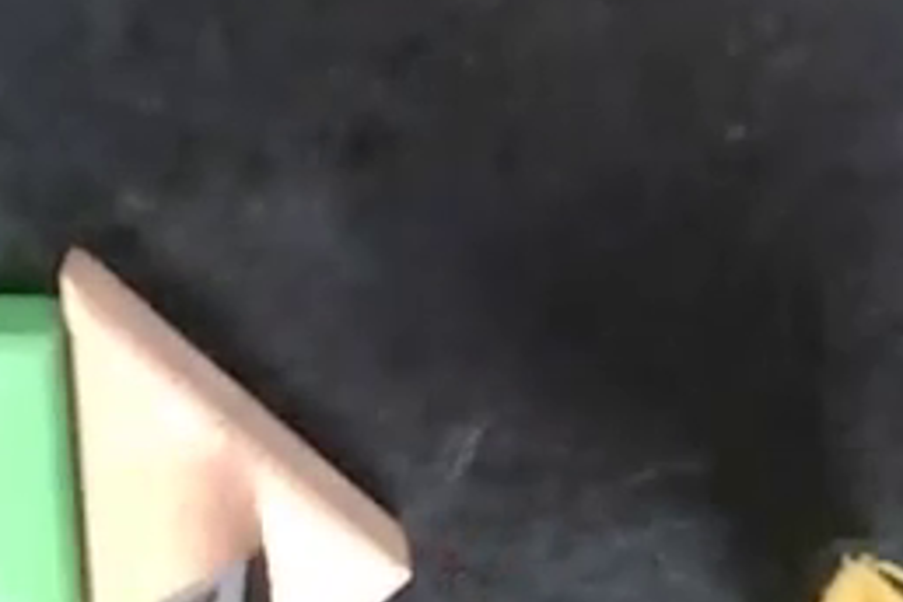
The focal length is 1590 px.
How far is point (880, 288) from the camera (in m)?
0.12
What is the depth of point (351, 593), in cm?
12.1
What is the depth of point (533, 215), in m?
0.11
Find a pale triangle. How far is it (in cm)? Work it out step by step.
Pixel: (190, 477)
Endpoints: (89, 588), (252, 401)
Size in the image = √((252 - 89)² + (588 - 401)²) = 248 px
Actual size ≈ 1.9 cm
Depth = focal length × actual size / size in the image = 1590 × 1.9 / 248 = 12.2 cm
